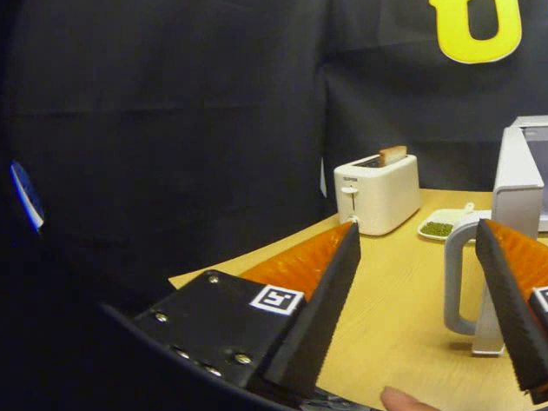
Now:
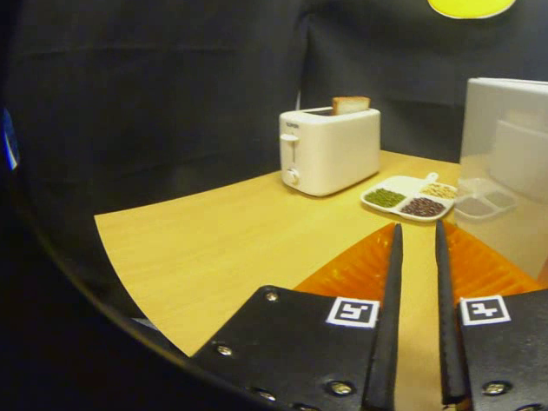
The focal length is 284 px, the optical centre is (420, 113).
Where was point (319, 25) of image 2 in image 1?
[335, 75]
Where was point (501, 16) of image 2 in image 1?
[508, 57]
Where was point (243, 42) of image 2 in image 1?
[267, 95]
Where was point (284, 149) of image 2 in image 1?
[342, 199]
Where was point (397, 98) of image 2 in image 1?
[420, 140]
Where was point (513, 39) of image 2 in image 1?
[520, 77]
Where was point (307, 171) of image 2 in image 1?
[368, 216]
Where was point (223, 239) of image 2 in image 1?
hidden
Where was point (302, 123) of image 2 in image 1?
[360, 177]
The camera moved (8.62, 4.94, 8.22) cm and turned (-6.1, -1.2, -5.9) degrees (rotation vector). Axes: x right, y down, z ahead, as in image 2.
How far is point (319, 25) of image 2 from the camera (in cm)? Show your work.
Same point in image 1: (335, 75)
Lens distortion: too large to triangulate
Depth by eye: about 90.7 cm
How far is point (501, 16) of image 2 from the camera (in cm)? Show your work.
Same point in image 1: (508, 57)
Lens distortion: too large to triangulate
Depth by eye: about 70.9 cm
